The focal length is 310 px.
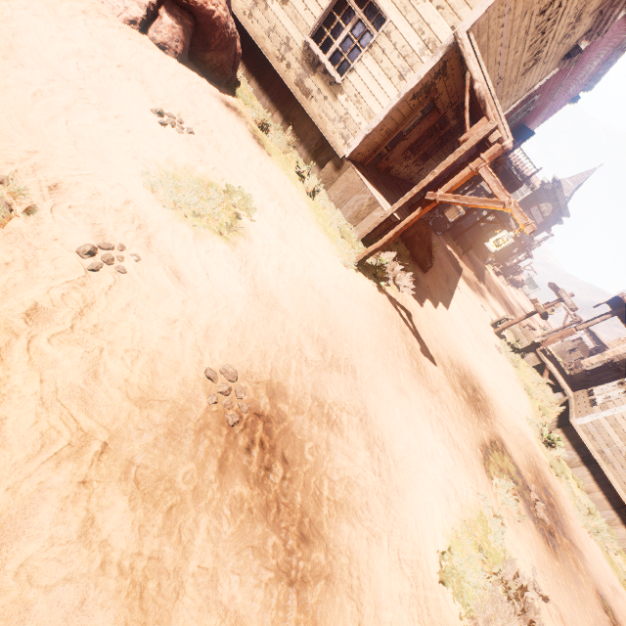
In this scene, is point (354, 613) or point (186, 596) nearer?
point (186, 596)

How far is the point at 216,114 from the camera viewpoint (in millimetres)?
6340

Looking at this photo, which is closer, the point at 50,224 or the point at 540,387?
the point at 50,224

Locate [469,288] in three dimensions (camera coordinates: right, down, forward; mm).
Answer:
(8255, -1320, 16562)

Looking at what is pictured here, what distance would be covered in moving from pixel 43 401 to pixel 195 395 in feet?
3.53

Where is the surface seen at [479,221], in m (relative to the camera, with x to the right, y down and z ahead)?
(10.96, -6.01, 20.56)

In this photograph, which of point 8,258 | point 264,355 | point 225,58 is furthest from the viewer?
point 225,58

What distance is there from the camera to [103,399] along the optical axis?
2.36 m

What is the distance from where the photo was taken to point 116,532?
201 centimetres

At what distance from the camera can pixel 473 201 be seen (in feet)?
17.9

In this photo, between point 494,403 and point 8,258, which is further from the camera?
point 494,403

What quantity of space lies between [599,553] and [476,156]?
11.5 meters

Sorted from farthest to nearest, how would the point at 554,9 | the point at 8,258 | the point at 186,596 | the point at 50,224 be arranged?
1. the point at 554,9
2. the point at 50,224
3. the point at 8,258
4. the point at 186,596

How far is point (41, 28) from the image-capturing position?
4.04m

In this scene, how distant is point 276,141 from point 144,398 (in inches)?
282

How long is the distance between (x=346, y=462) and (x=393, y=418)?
154cm

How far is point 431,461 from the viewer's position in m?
5.09

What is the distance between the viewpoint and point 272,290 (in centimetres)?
453

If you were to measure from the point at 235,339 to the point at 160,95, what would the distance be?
457 cm

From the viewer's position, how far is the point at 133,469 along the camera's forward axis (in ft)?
7.41

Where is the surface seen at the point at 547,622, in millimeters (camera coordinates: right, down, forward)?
(3663, 4841, 4895)

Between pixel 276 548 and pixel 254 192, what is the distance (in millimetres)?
5280

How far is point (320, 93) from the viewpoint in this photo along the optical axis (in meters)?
7.66
